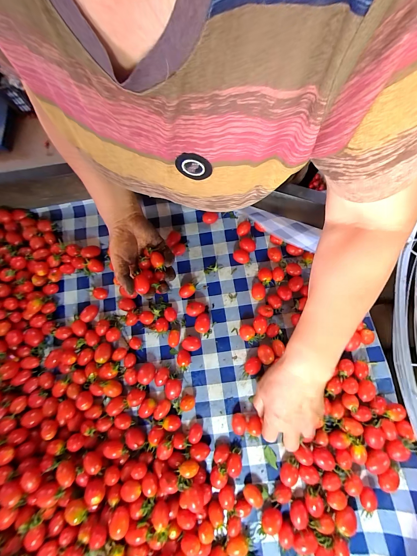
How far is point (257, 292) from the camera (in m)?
0.403
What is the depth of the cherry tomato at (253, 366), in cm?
38.9
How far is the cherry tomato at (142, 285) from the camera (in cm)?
36.2
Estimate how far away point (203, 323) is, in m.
0.394
